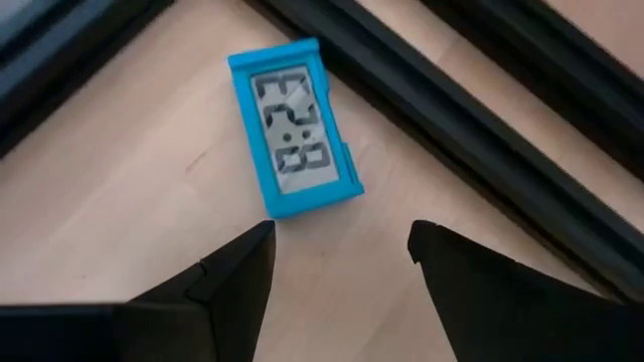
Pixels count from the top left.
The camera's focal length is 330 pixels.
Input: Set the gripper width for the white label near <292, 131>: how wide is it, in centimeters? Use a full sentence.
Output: A gripper closing on the white label near <292, 131> needs an opening of about 2.1 centimeters.
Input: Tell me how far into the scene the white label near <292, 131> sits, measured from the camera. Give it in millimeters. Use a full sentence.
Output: The estimated depth of the white label near <292, 131> from the camera is 119 millimeters.
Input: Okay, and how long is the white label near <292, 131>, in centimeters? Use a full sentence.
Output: In the real world, the longest dimension of the white label near <292, 131> is about 4.5 centimeters.
